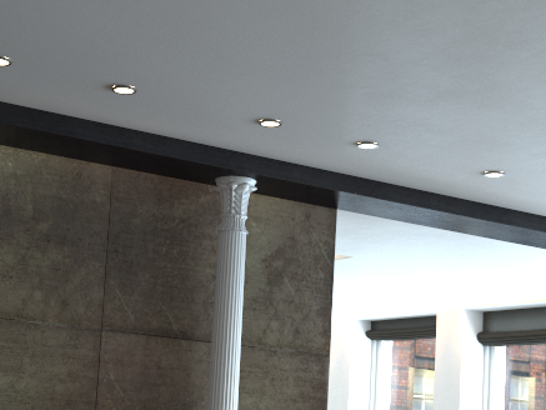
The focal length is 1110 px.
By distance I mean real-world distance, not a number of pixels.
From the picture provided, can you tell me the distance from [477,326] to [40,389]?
7403mm

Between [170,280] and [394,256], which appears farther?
[394,256]

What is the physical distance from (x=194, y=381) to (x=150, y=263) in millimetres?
711

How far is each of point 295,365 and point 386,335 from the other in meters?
6.93

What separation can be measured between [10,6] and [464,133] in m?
2.38

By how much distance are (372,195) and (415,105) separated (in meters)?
1.45

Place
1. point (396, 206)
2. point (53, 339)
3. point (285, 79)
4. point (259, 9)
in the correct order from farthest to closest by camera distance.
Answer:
point (396, 206) → point (53, 339) → point (285, 79) → point (259, 9)

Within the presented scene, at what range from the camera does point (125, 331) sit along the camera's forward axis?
234 inches

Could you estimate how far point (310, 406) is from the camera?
21.5 ft

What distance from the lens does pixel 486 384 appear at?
12.1 m

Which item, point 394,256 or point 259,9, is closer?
point 259,9

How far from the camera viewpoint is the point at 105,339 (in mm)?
5858

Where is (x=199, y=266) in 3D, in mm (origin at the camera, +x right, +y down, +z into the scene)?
(-415, 348, 6262)

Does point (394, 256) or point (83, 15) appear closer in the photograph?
point (83, 15)

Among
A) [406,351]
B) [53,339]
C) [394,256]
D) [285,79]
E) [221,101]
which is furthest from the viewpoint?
[406,351]

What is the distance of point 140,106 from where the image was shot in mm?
5259

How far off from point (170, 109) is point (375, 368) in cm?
884

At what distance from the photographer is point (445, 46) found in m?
4.37

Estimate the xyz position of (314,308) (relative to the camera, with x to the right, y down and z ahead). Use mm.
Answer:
(246, 619, 6686)

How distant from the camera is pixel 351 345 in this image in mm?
13508

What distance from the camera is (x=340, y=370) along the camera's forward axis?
44.6ft

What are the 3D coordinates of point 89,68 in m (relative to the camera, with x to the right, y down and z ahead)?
(-0.78, -0.58, 4.73)

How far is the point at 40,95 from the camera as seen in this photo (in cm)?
514
